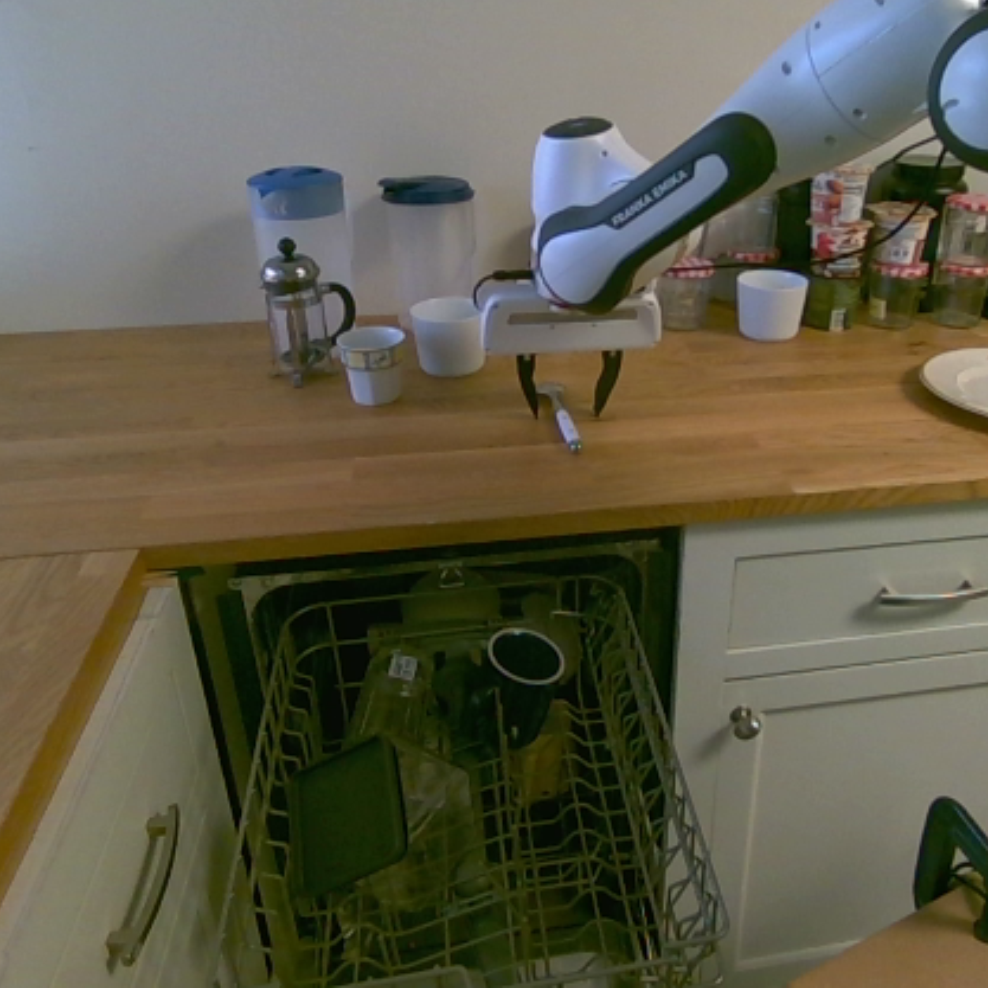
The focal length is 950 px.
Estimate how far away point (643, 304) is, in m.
1.02
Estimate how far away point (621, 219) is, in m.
0.79
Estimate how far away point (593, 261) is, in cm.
81.9
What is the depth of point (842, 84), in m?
0.68
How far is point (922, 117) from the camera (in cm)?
69.1
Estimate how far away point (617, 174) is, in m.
0.89
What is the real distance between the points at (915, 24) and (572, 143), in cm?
34.2
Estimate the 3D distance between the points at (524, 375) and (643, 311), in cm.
15.4
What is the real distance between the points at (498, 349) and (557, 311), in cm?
7.8
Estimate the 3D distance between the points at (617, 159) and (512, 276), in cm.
17.9
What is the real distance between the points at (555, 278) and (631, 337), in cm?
22.2
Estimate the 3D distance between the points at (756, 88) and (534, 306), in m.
0.37
